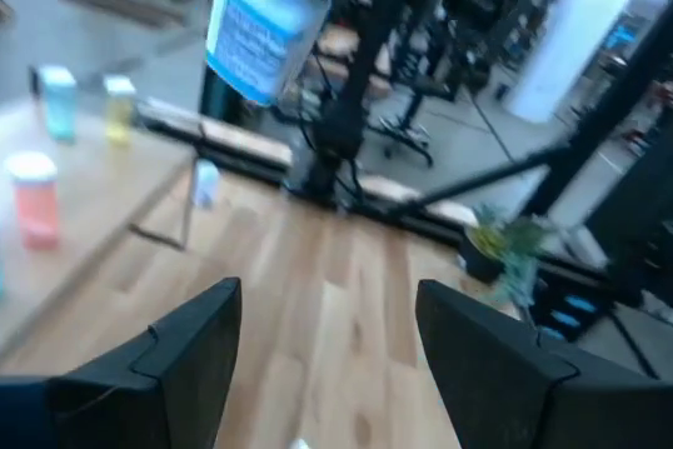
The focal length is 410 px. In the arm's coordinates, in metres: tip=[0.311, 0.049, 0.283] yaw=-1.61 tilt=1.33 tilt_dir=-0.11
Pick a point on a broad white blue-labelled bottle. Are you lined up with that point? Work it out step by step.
Broad white blue-labelled bottle: at (263, 30)
Going straight down, the gripper lands: below the image
Offset right in the image: about -0.040 m
Offset up in the image: about 0.152 m
Image right, in the arm's axes = (cos(yaw), sin(yaw)) = (cos(-1.61), sin(-1.61)) = (-0.039, -0.999)
Image up, in the arm's axes = (-sin(yaw), cos(yaw)) = (0.999, -0.039)
Move = offset right * image right + offset up * image up = -0.040 * (-0.039, -0.999) + 0.152 * (0.999, -0.039) = (0.153, 0.034) m
New position = tip + move = (0.311, 0.049) + (0.153, 0.034) = (0.464, 0.083) m
Length of the move = sqrt(0.153^2 + 0.034^2) = 0.157 m
Lined up (within 0.02 m)? 0.157 >= 0.02, so no
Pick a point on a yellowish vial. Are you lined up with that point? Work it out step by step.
Yellowish vial: at (120, 91)
Going straight down, the gripper lands: below the image
Offset right in the image: about -0.173 m
Offset up in the image: about 0.331 m
Image right, in the arm's axes = (cos(yaw), sin(yaw)) = (cos(-1.61), sin(-1.61)) = (-0.039, -0.999)
Image up, in the arm's axes = (-sin(yaw), cos(yaw)) = (0.999, -0.039)
Move = offset right * image right + offset up * image up = -0.173 * (-0.039, -0.999) + 0.331 * (0.999, -0.039) = (0.337, 0.160) m
New position = tip + move = (0.311, 0.049) + (0.337, 0.160) = (0.648, 0.209) m
Length of the move = sqrt(0.337^2 + 0.160^2) = 0.373 m
Lined up (within 0.02 m)? 0.373 >= 0.02, so no
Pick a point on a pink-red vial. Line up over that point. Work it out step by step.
Pink-red vial: at (31, 168)
Going straight down, the gripper lands: below the image
Offset right in the image: about -0.169 m
Offset up in the image: about 0.160 m
Image right, in the arm's axes = (cos(yaw), sin(yaw)) = (cos(-1.61), sin(-1.61)) = (-0.039, -0.999)
Image up, in the arm's axes = (-sin(yaw), cos(yaw)) = (0.999, -0.039)
Move = offset right * image right + offset up * image up = -0.169 * (-0.039, -0.999) + 0.160 * (0.999, -0.039) = (0.166, 0.163) m
New position = tip + move = (0.311, 0.049) + (0.166, 0.163) = (0.477, 0.212) m
Length of the move = sqrt(0.166^2 + 0.163^2) = 0.233 m
Lined up already (within 0.02 m)? 0.233 >= 0.02, so no
